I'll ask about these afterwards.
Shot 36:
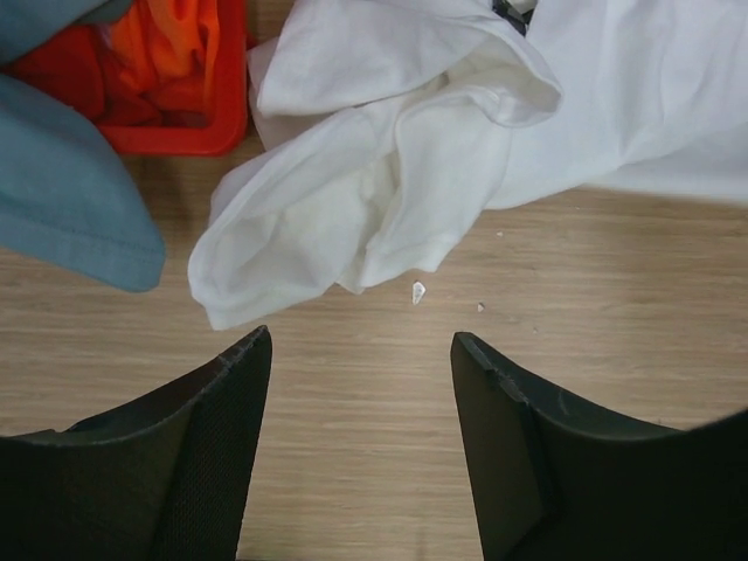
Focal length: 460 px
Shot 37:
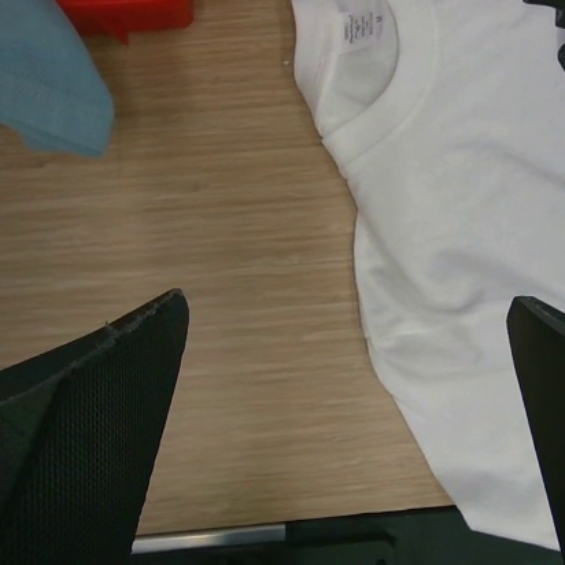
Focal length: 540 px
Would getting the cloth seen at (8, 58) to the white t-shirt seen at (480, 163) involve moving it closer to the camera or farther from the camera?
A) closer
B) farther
B
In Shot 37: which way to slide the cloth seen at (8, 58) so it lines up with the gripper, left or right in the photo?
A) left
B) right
B
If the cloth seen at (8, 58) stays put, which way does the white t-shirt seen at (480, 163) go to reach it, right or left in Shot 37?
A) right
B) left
B
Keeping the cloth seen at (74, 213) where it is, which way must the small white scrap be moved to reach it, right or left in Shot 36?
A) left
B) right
A
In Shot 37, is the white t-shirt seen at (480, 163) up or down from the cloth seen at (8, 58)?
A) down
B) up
A
